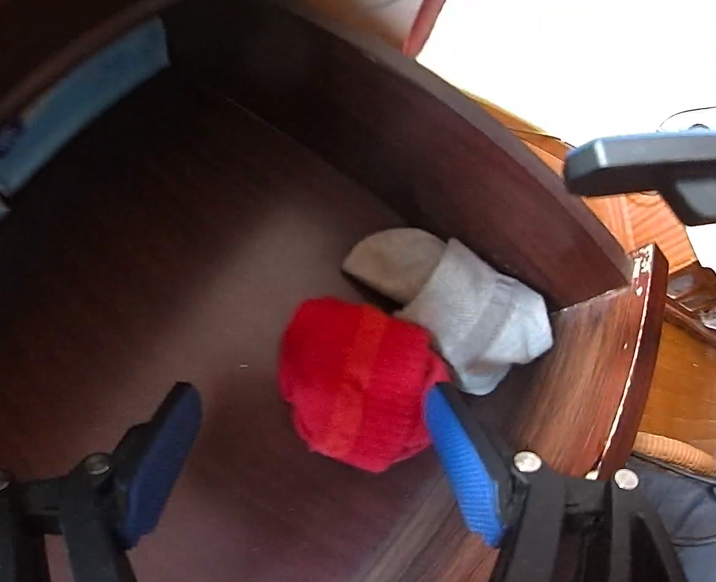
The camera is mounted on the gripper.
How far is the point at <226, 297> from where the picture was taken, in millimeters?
Close to 157 millimeters.
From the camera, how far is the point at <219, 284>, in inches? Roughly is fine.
Its depth is about 6 inches.
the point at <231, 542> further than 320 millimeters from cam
no
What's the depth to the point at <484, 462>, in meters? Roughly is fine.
0.08 meters or so.
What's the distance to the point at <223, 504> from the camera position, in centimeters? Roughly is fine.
Its depth is about 13 centimeters.
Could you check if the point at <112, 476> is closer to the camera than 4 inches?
yes
